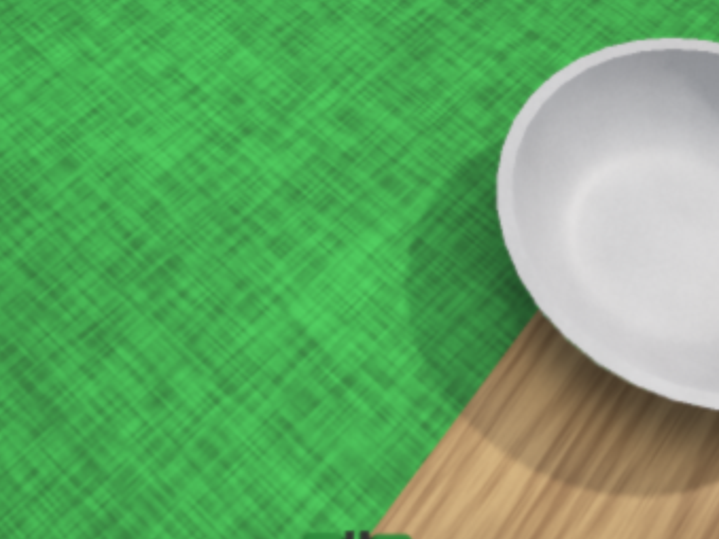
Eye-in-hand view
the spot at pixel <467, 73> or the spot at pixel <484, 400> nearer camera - the spot at pixel <484, 400>
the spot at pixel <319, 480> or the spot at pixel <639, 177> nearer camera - the spot at pixel <319, 480>
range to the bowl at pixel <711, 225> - 20.5cm
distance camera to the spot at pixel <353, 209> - 20.7cm
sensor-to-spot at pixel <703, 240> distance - 20.3cm
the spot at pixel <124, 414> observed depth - 18.2cm
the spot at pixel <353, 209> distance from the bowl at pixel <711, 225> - 8.0cm
